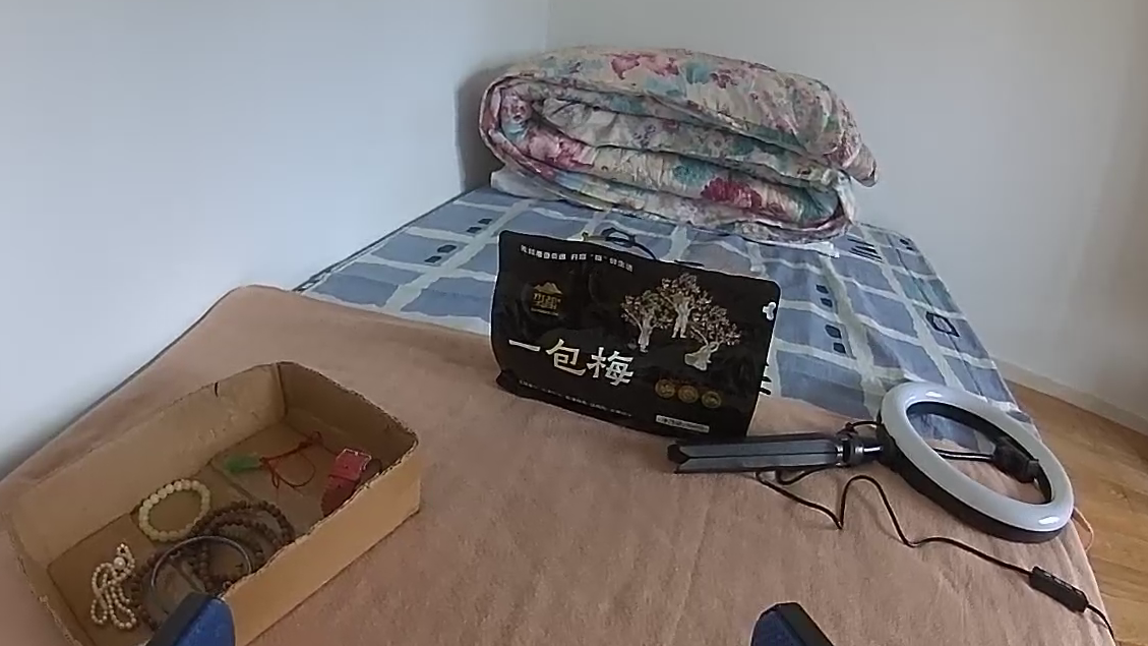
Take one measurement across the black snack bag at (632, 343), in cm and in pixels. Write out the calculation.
True size ≈ 24.0 cm
Endpoints: (491, 311), (765, 375)
Size in pixels = √((765 - 491)² + (375 - 311)²) = 281 px
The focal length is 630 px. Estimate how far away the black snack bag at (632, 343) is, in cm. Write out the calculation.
Depth = focal length · true size / size in pixels = 630 · 24.0 / 281 = 53.8 cm
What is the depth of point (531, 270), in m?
0.519
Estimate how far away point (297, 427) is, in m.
0.510
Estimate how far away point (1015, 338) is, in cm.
129.3
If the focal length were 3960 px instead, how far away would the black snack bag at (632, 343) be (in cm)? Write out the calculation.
Depth = focal length · true size / size in pixels = 3960 · 24.0 / 281 = 338.2 cm
